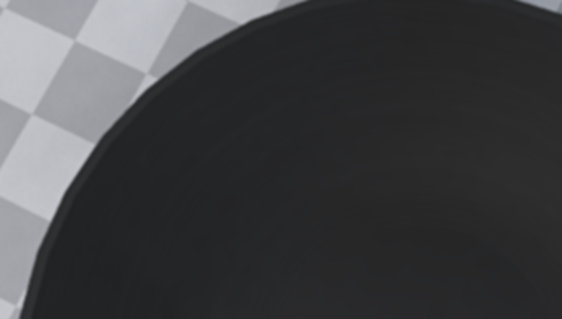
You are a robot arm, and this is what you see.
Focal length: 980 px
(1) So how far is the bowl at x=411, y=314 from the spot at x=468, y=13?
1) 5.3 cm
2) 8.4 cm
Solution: 2
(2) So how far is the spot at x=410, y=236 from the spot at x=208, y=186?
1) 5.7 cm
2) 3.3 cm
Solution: 1
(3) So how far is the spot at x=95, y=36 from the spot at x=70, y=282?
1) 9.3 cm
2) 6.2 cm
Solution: 1
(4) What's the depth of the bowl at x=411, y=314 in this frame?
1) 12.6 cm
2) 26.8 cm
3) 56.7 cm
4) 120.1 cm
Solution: 2
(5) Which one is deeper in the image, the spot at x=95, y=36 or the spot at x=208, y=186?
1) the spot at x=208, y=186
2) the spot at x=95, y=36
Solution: 2
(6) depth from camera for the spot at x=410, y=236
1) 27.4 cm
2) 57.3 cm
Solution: 1
